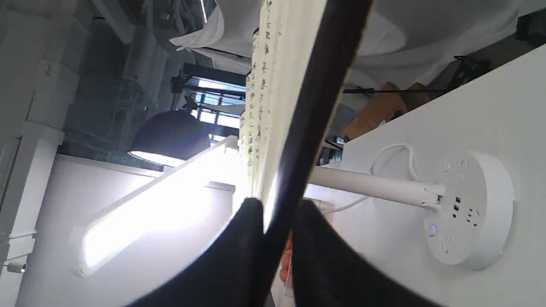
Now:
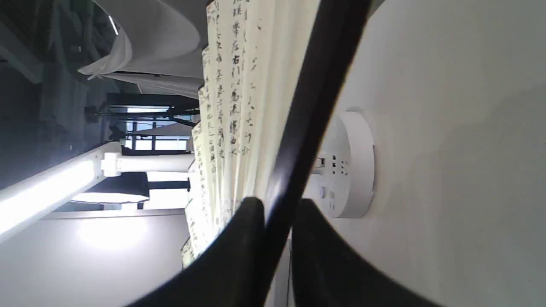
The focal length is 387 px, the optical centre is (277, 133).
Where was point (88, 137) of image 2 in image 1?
[161, 101]
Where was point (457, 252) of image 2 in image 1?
out of view
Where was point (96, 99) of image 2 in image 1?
[174, 66]
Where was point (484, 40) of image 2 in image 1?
out of view
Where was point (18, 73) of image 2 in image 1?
[112, 31]
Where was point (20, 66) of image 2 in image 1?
[114, 25]
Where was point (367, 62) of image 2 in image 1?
[520, 108]
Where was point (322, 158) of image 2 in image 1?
[439, 194]
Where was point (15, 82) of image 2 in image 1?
[108, 39]
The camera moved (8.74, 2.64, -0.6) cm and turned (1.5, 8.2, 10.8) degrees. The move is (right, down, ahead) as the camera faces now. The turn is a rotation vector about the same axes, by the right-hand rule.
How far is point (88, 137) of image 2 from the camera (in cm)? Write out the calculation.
Same point in image 1: (161, 101)
Lens distortion: small
Corrected for the turn = (161, 101) rotated by (-1.5, -8.2, -10.8) degrees = (95, 139)
Shift in x = 95 − 88 = 7 px, too small to triangulate
Depth by eye ≈ 594.7 cm
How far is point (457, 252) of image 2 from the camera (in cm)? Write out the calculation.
Same point in image 1: out of view, so can't triangulate
Depth by eye ≈ 30.2 cm
